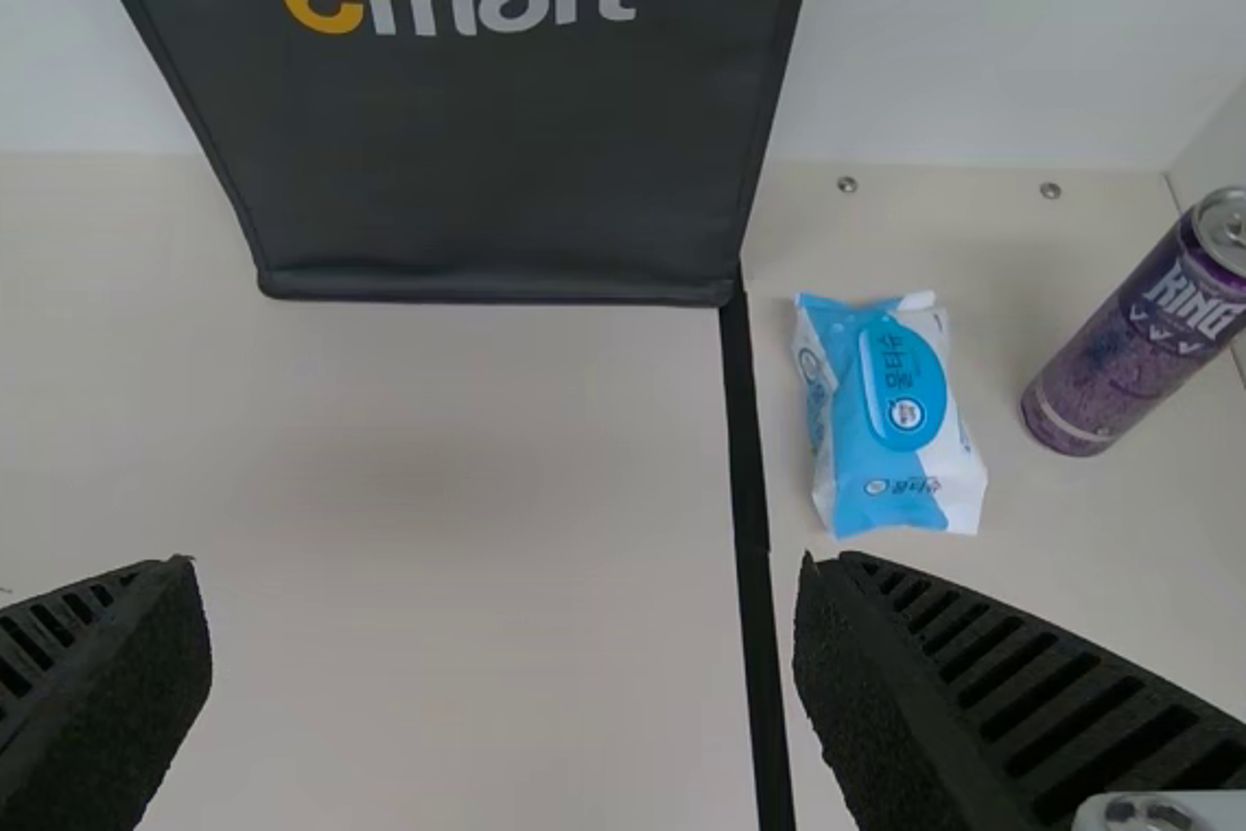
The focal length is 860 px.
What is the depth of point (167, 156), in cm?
58.4
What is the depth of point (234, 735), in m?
0.424
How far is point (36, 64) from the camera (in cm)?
52.7
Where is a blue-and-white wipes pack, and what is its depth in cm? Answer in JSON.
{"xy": [895, 416], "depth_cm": 44.3}
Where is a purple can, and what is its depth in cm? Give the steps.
Pixel: (1142, 342)
Opposite edges: (1117, 287), (1205, 366)
Span in the image = √((1205 - 1117)² + (366 - 287)²) = 118 px
Real span ≈ 5.5 cm
Depth = focal length × real span / span in the image = 860 × 5.5 / 118 = 40.1 cm
